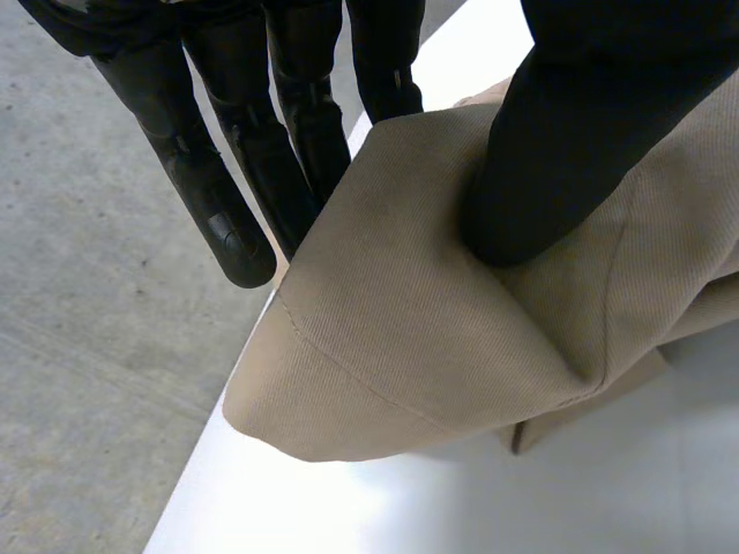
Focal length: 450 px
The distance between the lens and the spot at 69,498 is 48cm.
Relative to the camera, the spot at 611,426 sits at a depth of 16cm.
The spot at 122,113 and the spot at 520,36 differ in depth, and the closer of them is the spot at 520,36.
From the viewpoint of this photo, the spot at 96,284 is 55cm away.
